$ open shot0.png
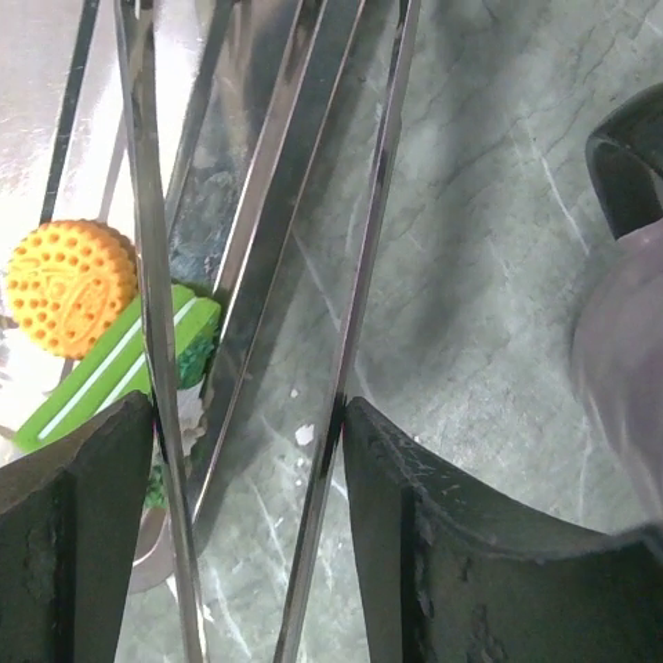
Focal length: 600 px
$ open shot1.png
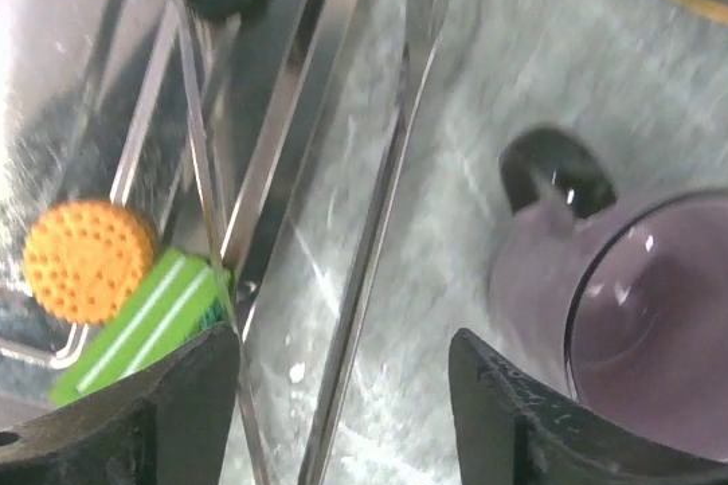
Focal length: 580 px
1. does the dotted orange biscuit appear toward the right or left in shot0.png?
left
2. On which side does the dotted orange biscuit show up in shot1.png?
left
